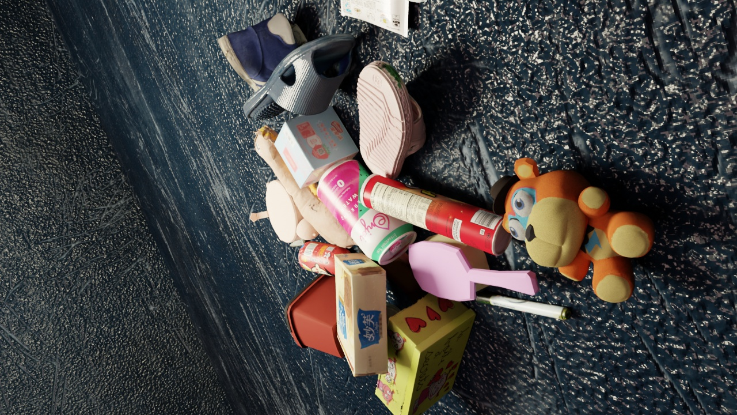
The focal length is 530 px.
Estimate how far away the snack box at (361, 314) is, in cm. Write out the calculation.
Edges: (359, 253), (362, 376)
Physical span parallel to the image plane: about 19.8 cm
Apparent span = sqrt((362 - 359)^2 + (376 - 253)^2) = 123 px
Distance from the camera = focal length * physical span / apparent span = 530 * 19.8 / 123 = 85.3 cm
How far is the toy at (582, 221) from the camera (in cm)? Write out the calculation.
Edges: (499, 179), (642, 256)
Physical span parallel to the image plane: about 16.8 cm
Apparent span = sqrt((642 - 499)^2 + (256 - 179)^2) = 162 px
Distance from the camera = focal length * physical span / apparent span = 530 * 16.8 / 162 = 55.0 cm
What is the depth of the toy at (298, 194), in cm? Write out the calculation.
Edges: (257, 131), (342, 246)
Physical span parallel to the image plane: about 25.4 cm
Apparent span = sqrt((342 - 257)^2 + (246 - 131)^2) = 143 px
Distance from the camera = focal length * physical span / apparent span = 530 * 25.4 / 143 = 94.1 cm
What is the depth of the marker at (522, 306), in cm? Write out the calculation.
Edges: (476, 297), (570, 314)
Physical span parallel to the image plane: about 12.6 cm
Apparent span = sqrt((570 - 476)^2 + (314 - 297)^2) = 96 px
Distance from the camera = focal length * physical span / apparent span = 530 * 12.6 / 96 = 69.6 cm
